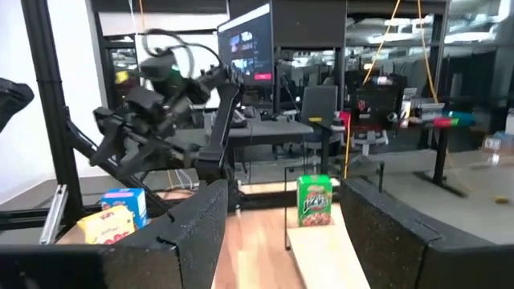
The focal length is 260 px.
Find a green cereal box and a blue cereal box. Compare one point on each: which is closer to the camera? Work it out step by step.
Green cereal box: at (313, 185), depth ≈ 59.5 cm
Blue cereal box: at (127, 197), depth ≈ 52.8 cm
Compare the depths: 52.8 < 59.5
Answer: blue cereal box
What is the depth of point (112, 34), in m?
3.141
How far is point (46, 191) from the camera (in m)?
2.996
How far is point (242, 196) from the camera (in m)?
0.760
